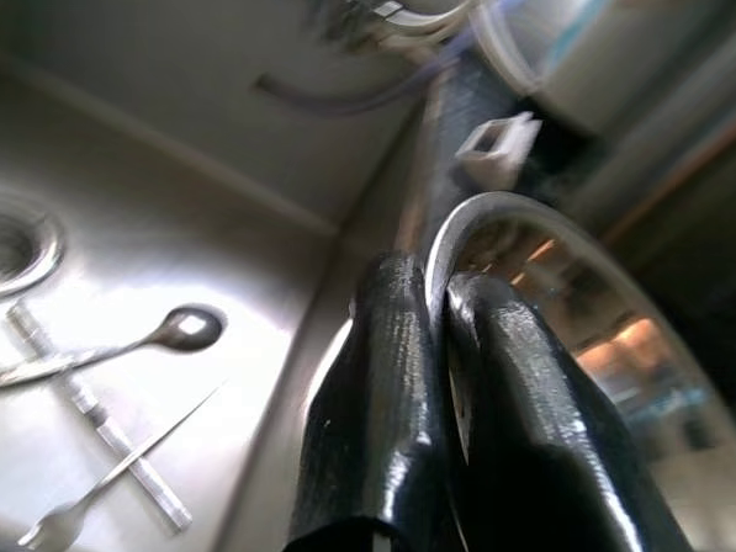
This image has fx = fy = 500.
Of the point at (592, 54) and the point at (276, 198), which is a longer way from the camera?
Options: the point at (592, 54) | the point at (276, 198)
the point at (276, 198)
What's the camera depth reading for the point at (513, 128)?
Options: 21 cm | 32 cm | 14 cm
32 cm
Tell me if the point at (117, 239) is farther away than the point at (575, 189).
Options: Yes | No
Yes
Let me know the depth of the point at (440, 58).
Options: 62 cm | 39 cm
39 cm
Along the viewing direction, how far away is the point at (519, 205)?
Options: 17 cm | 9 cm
17 cm
